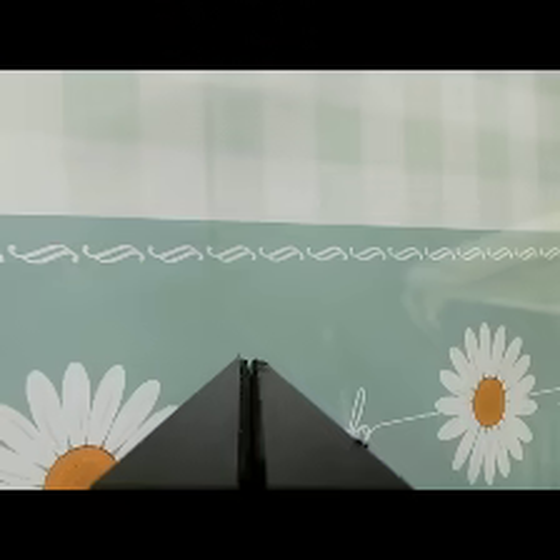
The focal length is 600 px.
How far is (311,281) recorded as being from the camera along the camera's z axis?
373 mm

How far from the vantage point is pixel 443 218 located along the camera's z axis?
437 mm

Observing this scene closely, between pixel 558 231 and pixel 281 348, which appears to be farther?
pixel 558 231

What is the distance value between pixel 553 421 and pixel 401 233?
0.733 feet

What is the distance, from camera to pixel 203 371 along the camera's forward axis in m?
0.332

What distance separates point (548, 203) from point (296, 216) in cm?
25.8

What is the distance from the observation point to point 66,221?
0.295 meters

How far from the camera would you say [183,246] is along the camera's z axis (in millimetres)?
328

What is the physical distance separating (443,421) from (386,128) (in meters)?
0.210

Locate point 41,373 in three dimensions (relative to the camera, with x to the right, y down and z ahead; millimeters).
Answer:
(-105, 40, 286)

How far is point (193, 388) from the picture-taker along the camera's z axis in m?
0.328

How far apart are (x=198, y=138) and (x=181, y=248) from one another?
63 mm

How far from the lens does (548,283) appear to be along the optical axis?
500mm

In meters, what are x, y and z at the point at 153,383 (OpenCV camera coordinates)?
(-0.056, 0.049, 0.316)

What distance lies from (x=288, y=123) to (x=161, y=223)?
107 mm

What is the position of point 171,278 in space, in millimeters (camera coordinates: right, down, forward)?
(-48, -6, 324)

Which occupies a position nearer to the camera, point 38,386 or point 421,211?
point 38,386

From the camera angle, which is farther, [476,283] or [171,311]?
[476,283]

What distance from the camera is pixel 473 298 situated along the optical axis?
17.74 inches

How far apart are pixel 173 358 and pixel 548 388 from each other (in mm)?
335

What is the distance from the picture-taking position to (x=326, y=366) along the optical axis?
1.237 feet
